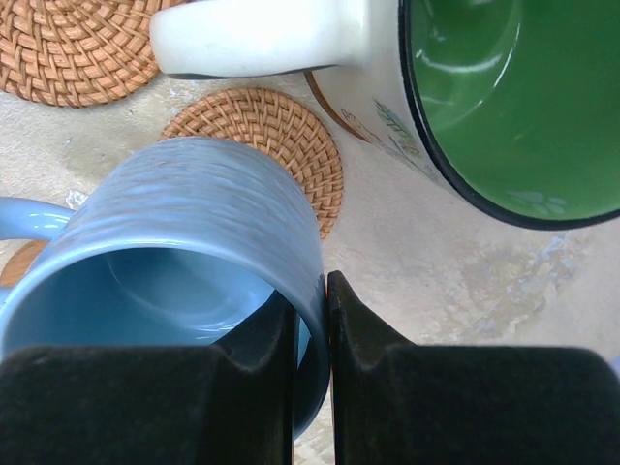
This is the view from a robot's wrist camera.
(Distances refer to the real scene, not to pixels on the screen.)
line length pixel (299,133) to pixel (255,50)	4.2 in.
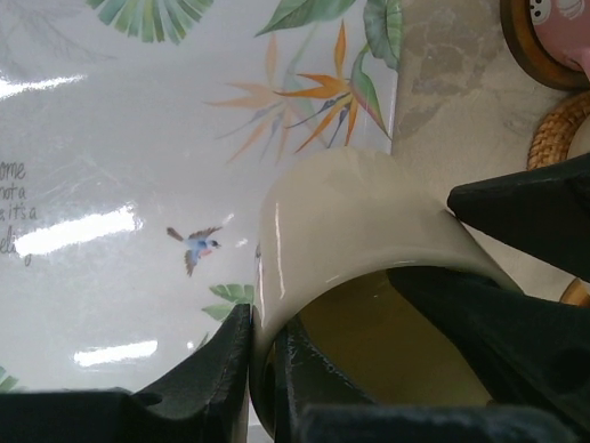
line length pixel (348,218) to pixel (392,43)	6.7 in.
